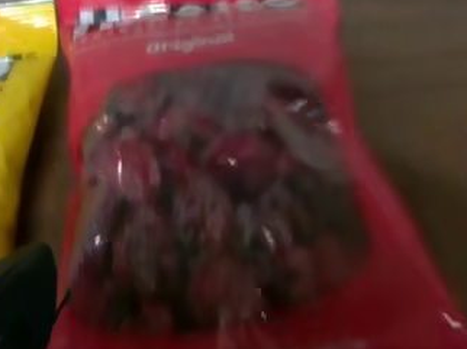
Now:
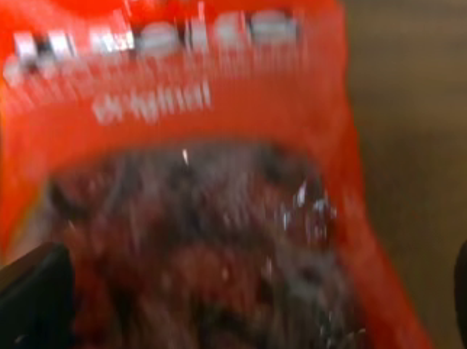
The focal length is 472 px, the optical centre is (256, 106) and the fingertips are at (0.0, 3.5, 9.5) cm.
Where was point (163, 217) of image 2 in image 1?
[198, 116]
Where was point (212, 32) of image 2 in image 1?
out of view
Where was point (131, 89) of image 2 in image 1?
[171, 36]
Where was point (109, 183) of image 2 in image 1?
[156, 94]
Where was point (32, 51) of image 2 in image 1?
[93, 14]
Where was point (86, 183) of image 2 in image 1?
[138, 94]
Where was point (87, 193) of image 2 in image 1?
[140, 100]
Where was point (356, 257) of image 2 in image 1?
[348, 145]
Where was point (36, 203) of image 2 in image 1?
[101, 108]
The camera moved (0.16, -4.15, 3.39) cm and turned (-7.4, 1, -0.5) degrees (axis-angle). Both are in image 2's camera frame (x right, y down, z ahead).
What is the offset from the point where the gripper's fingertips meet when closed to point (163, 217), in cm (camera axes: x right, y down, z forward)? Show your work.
Match in image 1: (198, 116)
Lens distortion: small
With the camera's turn undone = (198, 116) rotated by (7.4, -1, 0.5) degrees = (189, 54)
Parallax in y = 54 - 217 = -163 px
Pixels from centre = 54 - 106 = -52 px
Depth = (focal length · move down - pixels from centre · move ahead) / parallax = (472 · (-4.15) - (-52) · 3.39) / (-163) = (-1958.8 - (-176.28)) / (-163) = -1782.52 / (-163) = 10.9 cm
Right of the camera = (x - centre x) · depth / focal length = (163 - 256) · 10.9 / 472 = -2.1 cm
Down from the camera = (y - centre y) · depth / focal length = (217 - 106) · 10.9 / 472 = 2.6 cm
Offset = (right, down, depth) - fingertips = (-2.1, 2.6, 10.9) - (0.0, 3.5, 9.5) = (-2.1, -0.9, 1.4) cm
Is that point where the fingertips would close? no
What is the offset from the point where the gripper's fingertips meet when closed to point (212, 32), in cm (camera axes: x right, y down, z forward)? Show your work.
Match in image 1: out of view, so can't triangulate
Estimated depth ≈ 13.9 cm
Right of the camera = (x - centre x) · depth / focal length = (212 - 256) · 13.9 / 472 = -1.3 cm
Down from the camera = (y - centre y) · depth / focal length = (32 - 106) · 13.9 / 472 = -2.2 cm
Offset = (right, down, depth) - fingertips = (-1.3, -2.2, 13.9) - (0.0, 3.5, 9.5) = (-1.3, -5.7, 4.4) cm
Is that point where the fingertips would close? no
